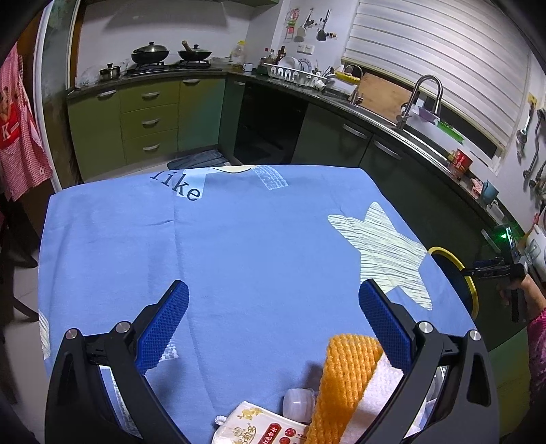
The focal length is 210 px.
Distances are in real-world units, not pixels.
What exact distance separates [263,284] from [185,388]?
0.460ft

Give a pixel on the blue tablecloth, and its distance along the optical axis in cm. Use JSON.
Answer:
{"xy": [239, 239], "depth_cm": 26.3}

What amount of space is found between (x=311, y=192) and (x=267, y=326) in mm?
240

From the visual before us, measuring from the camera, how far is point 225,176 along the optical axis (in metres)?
0.33

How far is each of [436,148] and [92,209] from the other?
1568 mm

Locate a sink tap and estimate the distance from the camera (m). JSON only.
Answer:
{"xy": [413, 95], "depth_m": 0.849}

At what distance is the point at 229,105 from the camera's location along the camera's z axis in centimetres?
150.6

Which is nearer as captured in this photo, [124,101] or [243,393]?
[243,393]

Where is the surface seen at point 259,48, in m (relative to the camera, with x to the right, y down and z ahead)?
(-0.116, -1.774, 1.541)

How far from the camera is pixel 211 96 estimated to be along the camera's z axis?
1452 mm

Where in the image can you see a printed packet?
(259,427)

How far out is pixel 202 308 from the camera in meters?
0.19

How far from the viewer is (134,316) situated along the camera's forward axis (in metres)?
0.16

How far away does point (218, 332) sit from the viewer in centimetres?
17.8

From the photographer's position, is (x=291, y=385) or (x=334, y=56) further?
(x=334, y=56)

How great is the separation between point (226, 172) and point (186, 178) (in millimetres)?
67

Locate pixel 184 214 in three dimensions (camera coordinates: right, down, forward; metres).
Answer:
(-0.118, -0.016, 0.270)

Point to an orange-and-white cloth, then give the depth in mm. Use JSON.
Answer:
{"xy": [348, 376], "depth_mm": 116}

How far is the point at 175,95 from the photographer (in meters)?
1.25

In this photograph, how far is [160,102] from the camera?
1212 millimetres

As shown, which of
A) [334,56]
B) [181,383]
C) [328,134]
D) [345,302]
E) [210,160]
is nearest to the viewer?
[181,383]
